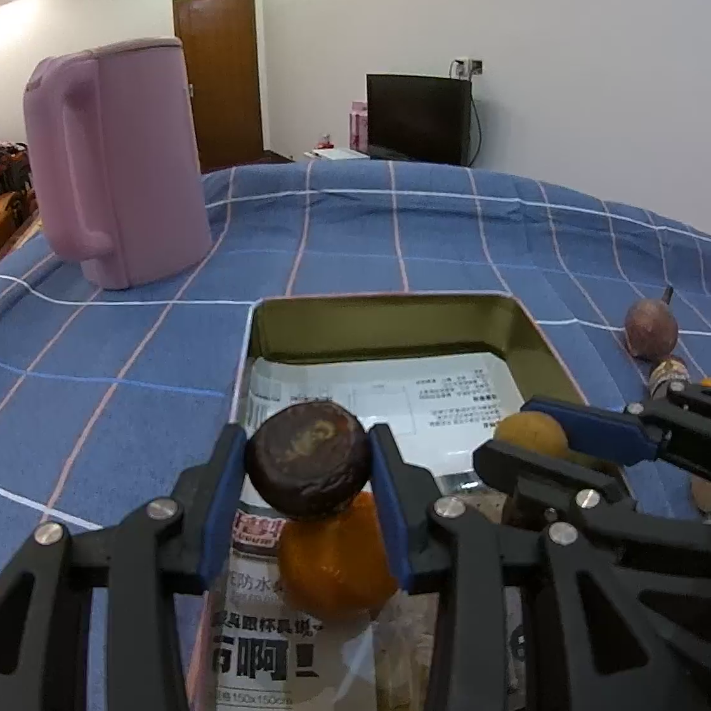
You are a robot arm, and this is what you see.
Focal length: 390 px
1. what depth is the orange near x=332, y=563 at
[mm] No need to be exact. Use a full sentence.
The range from the camera to the orange near x=332, y=563 is 104 mm.
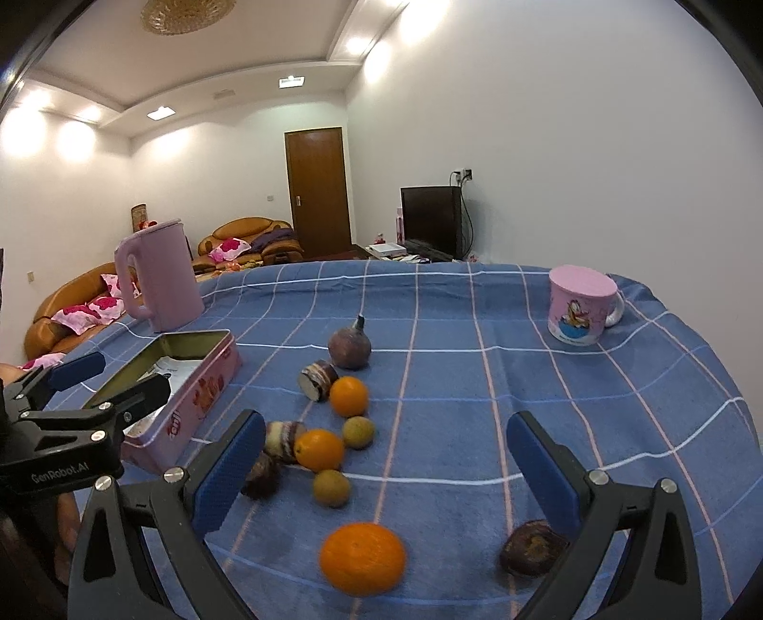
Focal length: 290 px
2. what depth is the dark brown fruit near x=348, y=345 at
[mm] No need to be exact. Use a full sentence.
The range from the camera to the dark brown fruit near x=348, y=345 is 315 mm.
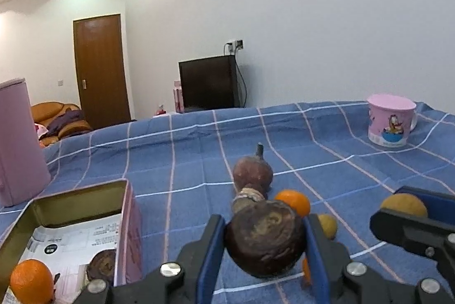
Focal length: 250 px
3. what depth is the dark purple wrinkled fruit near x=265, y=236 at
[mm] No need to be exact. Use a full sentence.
The range from the camera to the dark purple wrinkled fruit near x=265, y=236 is 105 mm.
